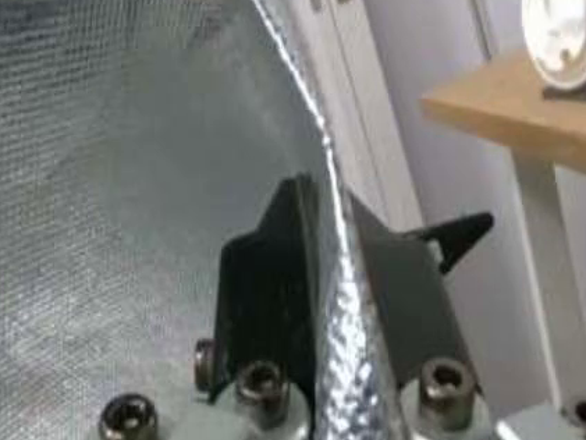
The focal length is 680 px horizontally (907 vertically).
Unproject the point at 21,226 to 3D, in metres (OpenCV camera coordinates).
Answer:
(-0.067, 0.001, 0.166)

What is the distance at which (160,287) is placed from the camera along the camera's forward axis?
168 millimetres

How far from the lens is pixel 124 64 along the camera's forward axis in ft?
0.518

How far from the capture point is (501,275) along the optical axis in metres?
1.307

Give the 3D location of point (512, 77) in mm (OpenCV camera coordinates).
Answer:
(225, -109, 707)

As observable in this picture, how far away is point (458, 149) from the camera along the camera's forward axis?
1.275 meters

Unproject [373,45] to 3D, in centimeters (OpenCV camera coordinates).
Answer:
(13.1, -21.4, 112.1)

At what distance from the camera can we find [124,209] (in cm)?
16.8

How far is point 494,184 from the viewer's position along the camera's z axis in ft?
4.207

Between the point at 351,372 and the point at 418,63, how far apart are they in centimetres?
118.4

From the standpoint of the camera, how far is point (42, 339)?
0.170 meters

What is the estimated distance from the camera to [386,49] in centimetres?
123.9

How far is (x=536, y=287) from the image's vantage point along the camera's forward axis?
2.855 ft

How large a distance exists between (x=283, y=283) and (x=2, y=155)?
0.273 ft

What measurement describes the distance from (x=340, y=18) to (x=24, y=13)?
3.243 ft

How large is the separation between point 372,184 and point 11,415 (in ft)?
3.382
